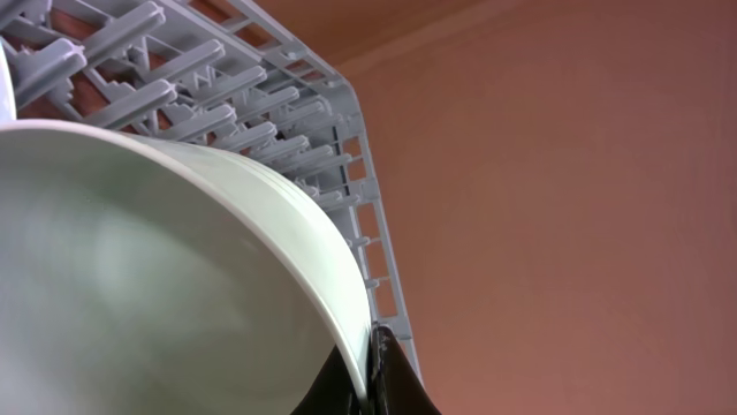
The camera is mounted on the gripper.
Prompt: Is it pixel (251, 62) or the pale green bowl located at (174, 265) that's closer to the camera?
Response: The pale green bowl located at (174, 265) is closer to the camera.

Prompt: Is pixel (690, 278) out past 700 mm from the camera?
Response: no

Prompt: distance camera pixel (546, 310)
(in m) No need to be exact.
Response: It's about 0.54 m away.

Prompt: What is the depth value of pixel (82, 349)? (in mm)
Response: 119 mm.

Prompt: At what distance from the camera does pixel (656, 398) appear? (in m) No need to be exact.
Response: I'd estimate 0.49 m.

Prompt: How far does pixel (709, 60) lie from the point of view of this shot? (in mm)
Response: It's 476 mm away.

